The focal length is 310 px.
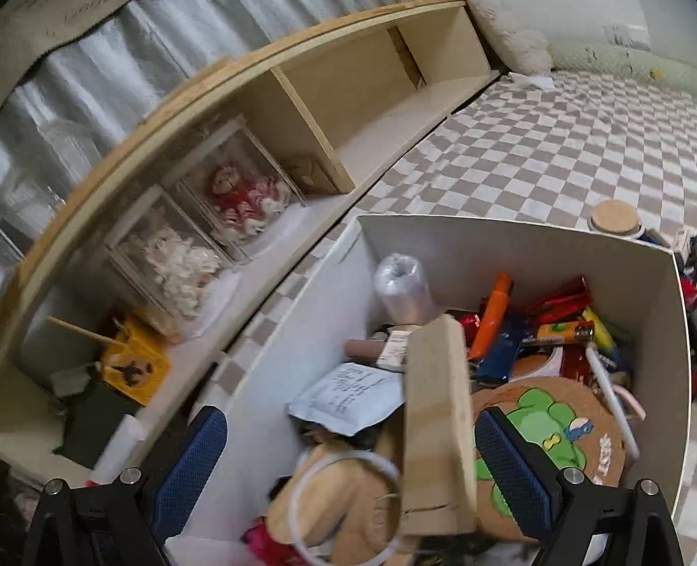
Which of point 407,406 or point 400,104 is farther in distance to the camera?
point 400,104

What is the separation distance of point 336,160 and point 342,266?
28.0 cm

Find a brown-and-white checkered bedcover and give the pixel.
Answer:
[553,140]

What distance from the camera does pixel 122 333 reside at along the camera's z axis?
425mm

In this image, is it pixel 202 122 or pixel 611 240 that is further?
pixel 202 122

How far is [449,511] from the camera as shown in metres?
0.11

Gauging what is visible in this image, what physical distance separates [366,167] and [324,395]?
1.528ft

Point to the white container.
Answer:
(675, 378)

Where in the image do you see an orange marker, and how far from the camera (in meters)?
[494, 312], 0.224 meters

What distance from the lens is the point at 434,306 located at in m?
0.29

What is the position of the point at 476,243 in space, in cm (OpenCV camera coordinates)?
(9.7, -3.2, 22.6)

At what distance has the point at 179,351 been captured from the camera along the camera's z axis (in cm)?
44.3

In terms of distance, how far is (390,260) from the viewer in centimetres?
26.6

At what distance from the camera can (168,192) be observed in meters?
0.42

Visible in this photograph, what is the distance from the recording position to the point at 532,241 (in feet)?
0.64

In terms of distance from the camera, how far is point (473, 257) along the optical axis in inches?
9.32

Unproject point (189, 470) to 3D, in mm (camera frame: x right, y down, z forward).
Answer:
(-47, 53, 71)

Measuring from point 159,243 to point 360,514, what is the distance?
0.45m

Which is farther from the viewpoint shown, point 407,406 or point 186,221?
point 186,221

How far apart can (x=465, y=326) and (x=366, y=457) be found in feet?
0.43
